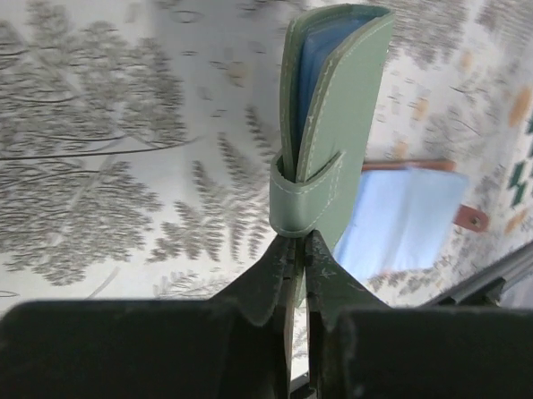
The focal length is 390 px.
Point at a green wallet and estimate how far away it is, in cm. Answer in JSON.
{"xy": [338, 36], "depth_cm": 11.9}
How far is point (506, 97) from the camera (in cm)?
38.4
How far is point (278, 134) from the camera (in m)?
0.207
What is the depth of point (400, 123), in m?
0.279
